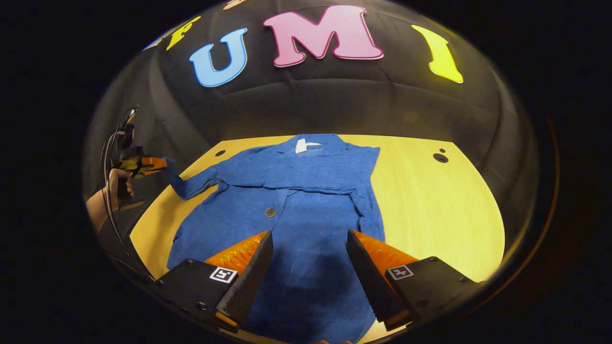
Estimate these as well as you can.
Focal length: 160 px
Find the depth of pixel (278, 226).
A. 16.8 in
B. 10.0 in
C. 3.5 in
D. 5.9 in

B. 10.0 in

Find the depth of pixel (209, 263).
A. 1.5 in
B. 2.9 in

B. 2.9 in

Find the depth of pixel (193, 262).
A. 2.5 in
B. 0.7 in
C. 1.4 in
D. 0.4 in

A. 2.5 in

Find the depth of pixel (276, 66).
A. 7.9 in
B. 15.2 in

B. 15.2 in

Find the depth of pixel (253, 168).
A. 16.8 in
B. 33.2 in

A. 16.8 in

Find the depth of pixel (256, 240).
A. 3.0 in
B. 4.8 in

B. 4.8 in

